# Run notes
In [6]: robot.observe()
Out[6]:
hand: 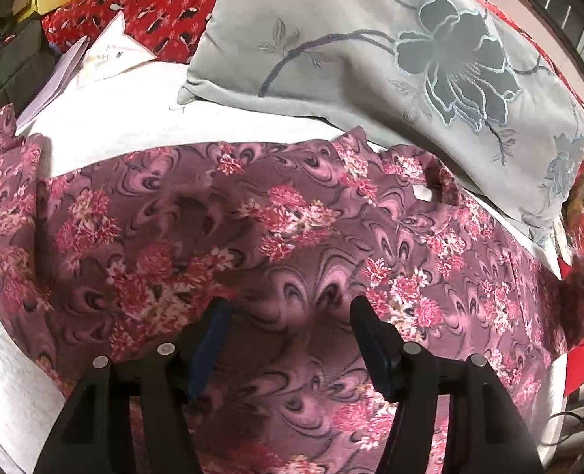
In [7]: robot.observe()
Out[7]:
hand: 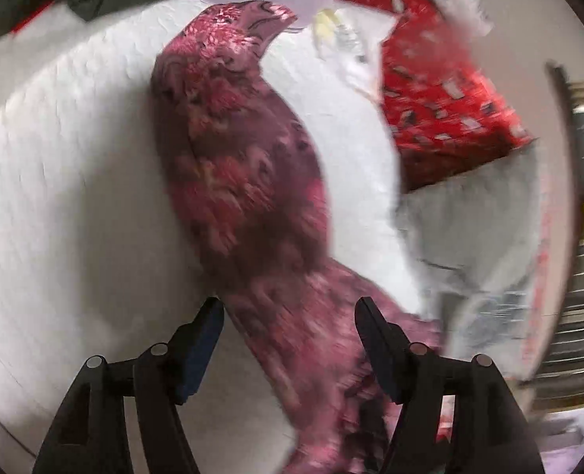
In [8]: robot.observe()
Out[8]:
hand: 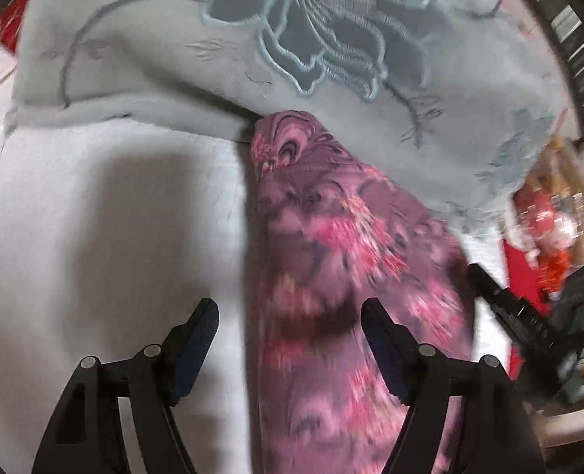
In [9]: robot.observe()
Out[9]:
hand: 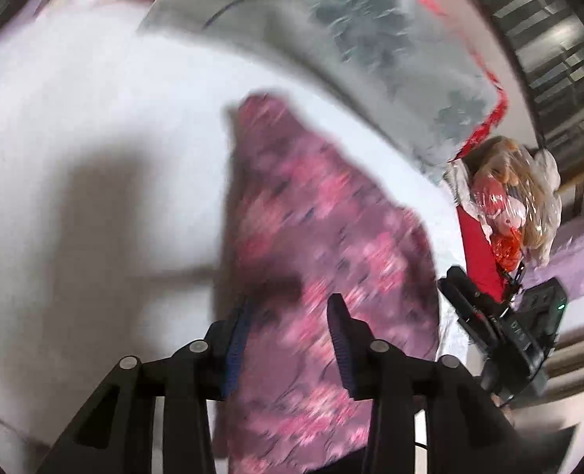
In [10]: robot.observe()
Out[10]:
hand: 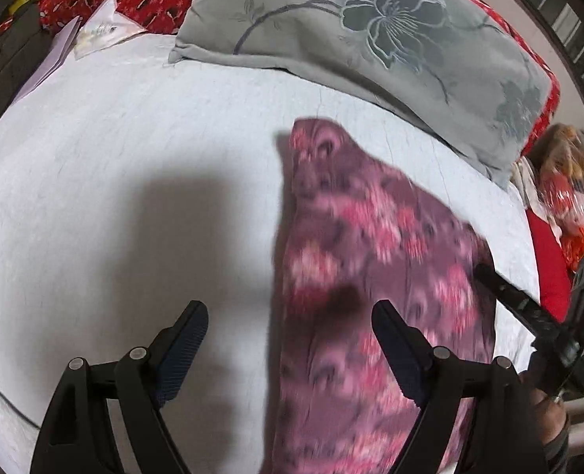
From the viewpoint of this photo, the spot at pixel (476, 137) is 293 mm away.
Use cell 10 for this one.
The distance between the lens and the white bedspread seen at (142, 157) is 174 mm.
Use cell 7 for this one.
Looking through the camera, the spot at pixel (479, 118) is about 267 mm away.
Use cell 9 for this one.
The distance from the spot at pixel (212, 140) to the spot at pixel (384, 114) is 300 mm.
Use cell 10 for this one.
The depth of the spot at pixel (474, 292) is 168 mm.
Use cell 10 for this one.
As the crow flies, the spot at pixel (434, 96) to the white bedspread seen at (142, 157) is 371 mm.
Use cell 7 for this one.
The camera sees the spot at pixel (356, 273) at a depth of 230 mm.
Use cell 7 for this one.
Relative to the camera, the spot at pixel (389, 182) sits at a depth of 312 mm.
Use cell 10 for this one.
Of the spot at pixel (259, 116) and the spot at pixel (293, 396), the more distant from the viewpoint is the spot at pixel (259, 116).
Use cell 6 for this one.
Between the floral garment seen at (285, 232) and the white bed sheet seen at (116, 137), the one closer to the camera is the floral garment.
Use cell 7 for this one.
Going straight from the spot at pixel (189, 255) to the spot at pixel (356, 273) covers 160 mm.
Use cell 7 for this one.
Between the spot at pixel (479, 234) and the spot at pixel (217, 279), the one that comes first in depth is the spot at pixel (217, 279).
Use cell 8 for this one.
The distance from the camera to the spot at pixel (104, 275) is 113 mm.
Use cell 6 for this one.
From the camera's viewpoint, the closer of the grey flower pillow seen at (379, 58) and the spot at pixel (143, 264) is the spot at pixel (143, 264).
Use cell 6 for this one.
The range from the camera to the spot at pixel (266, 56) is 188 mm.
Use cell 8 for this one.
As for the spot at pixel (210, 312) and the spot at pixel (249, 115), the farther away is the spot at pixel (249, 115).
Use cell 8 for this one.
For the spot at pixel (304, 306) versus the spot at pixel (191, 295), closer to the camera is the spot at pixel (304, 306).
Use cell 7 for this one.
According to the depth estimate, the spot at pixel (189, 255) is 130 mm from the camera.
